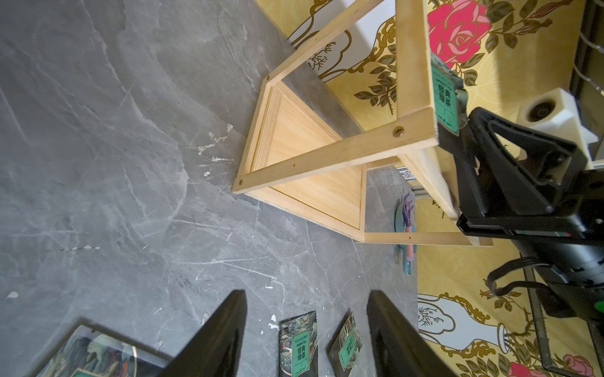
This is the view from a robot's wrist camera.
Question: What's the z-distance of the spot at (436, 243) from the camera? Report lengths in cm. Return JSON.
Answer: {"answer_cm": 35.6}

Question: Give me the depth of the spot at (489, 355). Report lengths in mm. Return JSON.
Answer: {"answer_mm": 588}

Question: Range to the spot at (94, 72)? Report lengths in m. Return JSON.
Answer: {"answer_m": 0.190}

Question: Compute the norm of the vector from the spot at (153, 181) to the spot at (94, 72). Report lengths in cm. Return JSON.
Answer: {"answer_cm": 10.2}

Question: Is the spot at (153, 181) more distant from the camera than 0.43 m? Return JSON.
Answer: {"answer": false}

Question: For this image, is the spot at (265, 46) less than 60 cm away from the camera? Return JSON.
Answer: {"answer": true}

